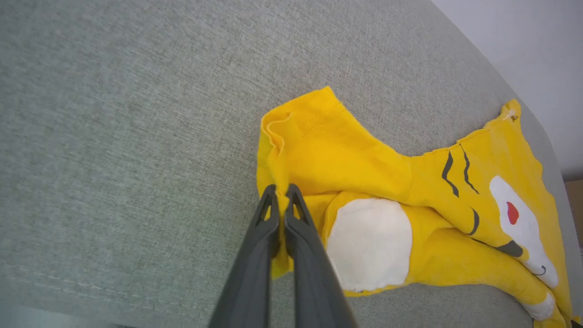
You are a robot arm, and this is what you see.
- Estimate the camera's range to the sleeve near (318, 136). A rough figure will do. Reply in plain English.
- The z-distance from the camera to the sleeve near (318, 136) is 14 cm.
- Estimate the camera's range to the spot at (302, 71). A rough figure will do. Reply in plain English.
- The z-distance from the camera to the spot at (302, 71) is 15 cm.
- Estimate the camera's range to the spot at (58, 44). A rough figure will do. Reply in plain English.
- The z-distance from the camera to the spot at (58, 44) is 10 cm.
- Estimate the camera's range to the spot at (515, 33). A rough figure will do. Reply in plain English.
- The z-distance from the camera to the spot at (515, 33) is 48 cm.
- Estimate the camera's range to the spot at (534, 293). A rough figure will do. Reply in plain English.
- The z-distance from the camera to the spot at (534, 293) is 22 cm.
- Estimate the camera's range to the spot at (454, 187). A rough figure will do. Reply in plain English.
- The z-distance from the camera to the spot at (454, 187) is 19 cm.
